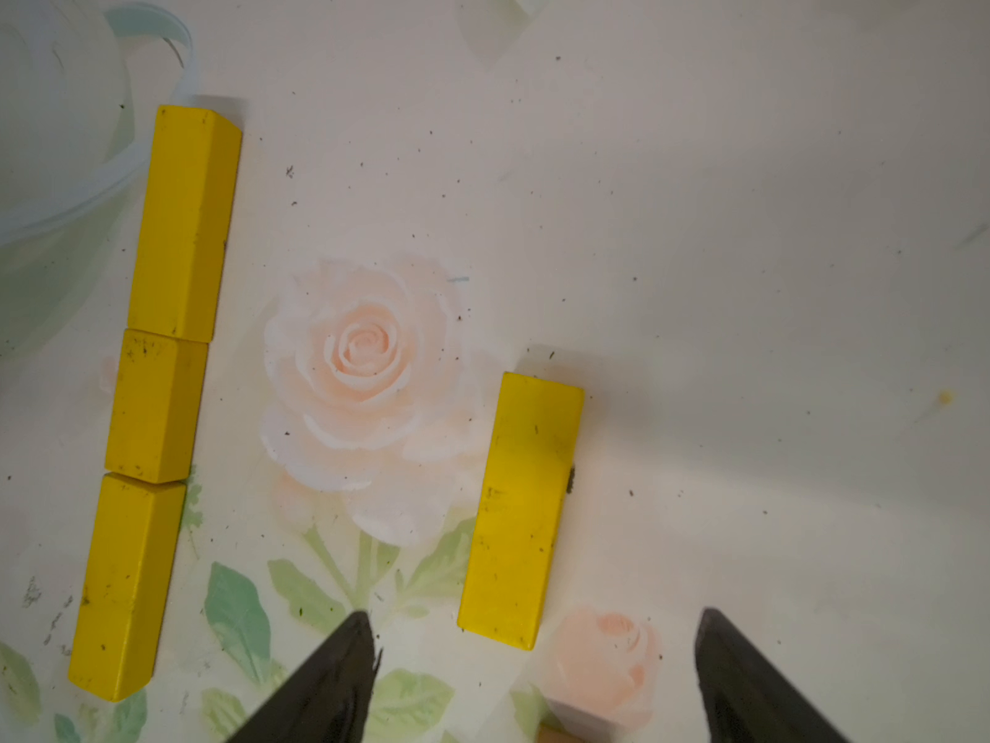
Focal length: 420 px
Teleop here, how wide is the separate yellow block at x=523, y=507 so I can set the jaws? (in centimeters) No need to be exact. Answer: Approx. 3 cm.
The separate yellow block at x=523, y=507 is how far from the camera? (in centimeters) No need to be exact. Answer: Approx. 16 cm.
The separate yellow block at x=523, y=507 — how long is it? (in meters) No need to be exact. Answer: Approx. 0.09 m.
